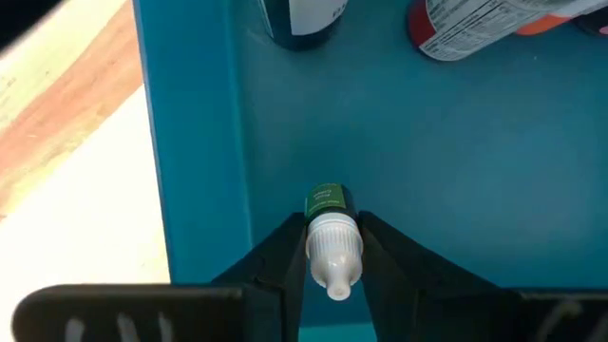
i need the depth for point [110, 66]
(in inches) About 5.2 in.
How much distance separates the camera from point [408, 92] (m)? About 0.137 m.
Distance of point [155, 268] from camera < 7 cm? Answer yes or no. No.
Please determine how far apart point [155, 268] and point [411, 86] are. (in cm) About 14.5 cm.
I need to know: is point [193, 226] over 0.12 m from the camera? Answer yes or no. No.
